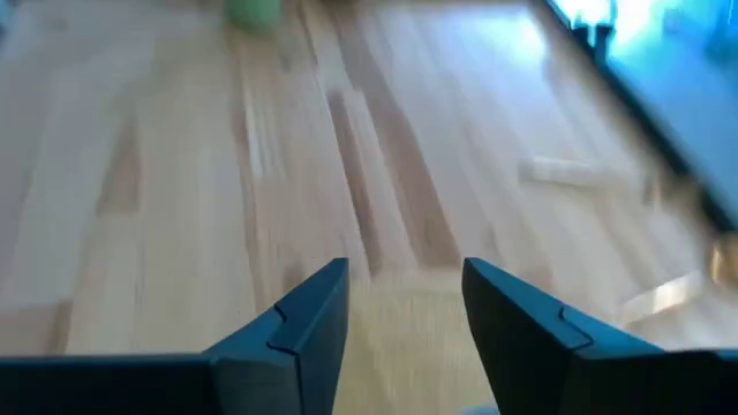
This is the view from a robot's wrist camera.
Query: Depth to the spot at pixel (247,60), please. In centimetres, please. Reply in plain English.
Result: Measured from the camera, the spot at pixel (247,60) is 43 centimetres away.
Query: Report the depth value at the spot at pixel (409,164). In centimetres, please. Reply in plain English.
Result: The camera is separated from the spot at pixel (409,164) by 39 centimetres.
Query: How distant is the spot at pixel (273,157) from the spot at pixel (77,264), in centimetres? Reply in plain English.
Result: The straight-line distance between the spot at pixel (77,264) and the spot at pixel (273,157) is 18 centimetres.
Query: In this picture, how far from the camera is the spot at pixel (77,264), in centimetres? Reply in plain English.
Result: The distance from the camera to the spot at pixel (77,264) is 28 centimetres.
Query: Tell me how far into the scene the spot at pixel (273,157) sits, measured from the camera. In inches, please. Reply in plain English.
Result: The spot at pixel (273,157) appears at a camera distance of 14 inches.
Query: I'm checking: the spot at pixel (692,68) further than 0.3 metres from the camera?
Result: yes
